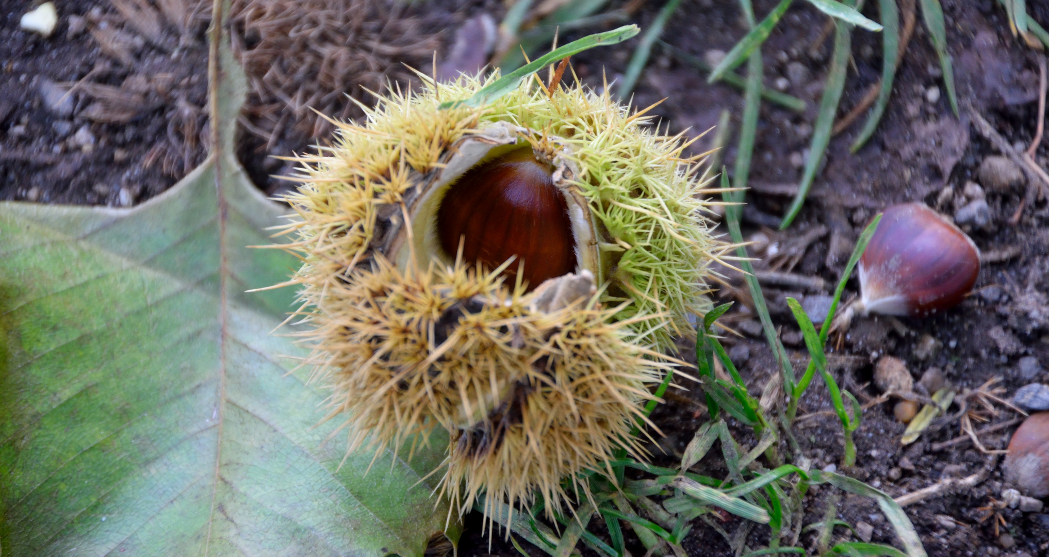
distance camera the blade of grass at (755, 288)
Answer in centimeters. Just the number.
16.4
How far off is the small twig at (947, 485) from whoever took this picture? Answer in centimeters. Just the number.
15.6
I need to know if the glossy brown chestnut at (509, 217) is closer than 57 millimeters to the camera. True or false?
False.
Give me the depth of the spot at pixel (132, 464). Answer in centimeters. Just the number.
14.8
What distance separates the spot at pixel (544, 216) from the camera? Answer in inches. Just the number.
5.4
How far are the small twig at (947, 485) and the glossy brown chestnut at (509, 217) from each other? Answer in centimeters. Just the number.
9.0
